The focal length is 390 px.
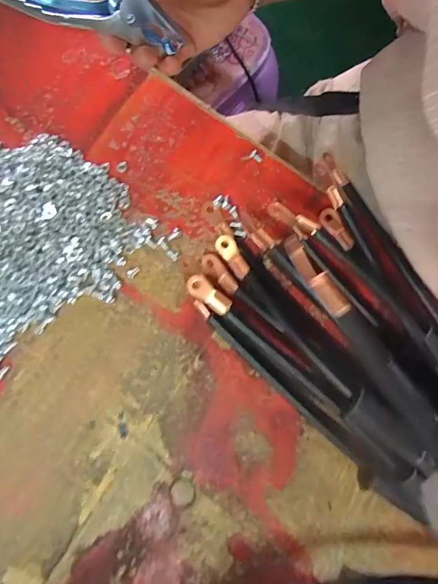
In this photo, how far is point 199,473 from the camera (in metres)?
0.328

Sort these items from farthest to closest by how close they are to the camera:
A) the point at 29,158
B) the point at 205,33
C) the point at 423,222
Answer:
the point at 29,158
the point at 205,33
the point at 423,222

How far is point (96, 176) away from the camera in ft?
1.026

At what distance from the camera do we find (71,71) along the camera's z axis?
1.032ft

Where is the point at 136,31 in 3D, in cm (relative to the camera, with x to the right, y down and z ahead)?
(-5.2, -16.4, 21.1)

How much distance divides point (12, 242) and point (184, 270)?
134 millimetres

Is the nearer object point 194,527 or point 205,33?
point 205,33

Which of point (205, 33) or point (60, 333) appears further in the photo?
point (60, 333)

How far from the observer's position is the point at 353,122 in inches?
12.65

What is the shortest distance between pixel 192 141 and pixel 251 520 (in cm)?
29.2

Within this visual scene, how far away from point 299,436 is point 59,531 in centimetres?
18.2

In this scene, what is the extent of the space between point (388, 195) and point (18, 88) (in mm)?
325

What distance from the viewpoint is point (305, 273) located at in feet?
1.052

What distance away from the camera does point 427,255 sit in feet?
0.758

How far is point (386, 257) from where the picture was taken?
309 millimetres

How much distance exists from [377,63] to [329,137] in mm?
79

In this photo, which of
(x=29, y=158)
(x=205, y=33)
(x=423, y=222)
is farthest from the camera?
(x=29, y=158)

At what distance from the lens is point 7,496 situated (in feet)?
1.067

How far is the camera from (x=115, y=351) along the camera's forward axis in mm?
324

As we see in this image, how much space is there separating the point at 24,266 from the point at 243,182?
0.608 feet

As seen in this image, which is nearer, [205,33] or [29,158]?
[205,33]

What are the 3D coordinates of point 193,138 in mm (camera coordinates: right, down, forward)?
(-22, -137, 314)

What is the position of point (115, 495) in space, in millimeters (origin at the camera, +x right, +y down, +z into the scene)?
(-74, 137, 327)
